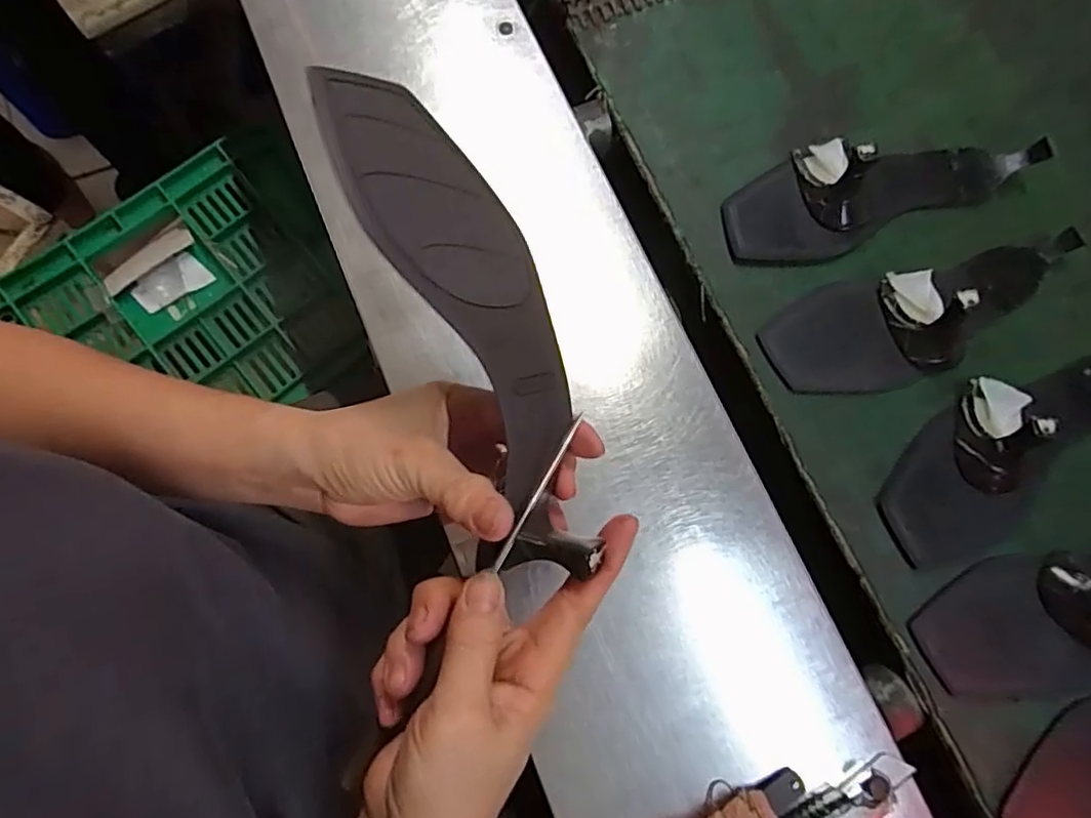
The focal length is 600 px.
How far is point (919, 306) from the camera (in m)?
0.390
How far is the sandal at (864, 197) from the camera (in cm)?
44.1
